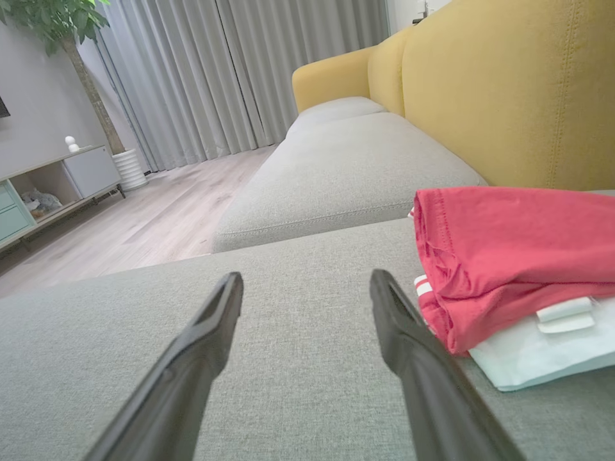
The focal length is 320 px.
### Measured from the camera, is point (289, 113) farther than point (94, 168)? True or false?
True

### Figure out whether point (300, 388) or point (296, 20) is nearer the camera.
point (300, 388)

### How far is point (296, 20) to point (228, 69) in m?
0.83

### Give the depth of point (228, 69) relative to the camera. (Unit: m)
3.38

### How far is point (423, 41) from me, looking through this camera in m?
1.08

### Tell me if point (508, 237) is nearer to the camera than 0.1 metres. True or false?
False

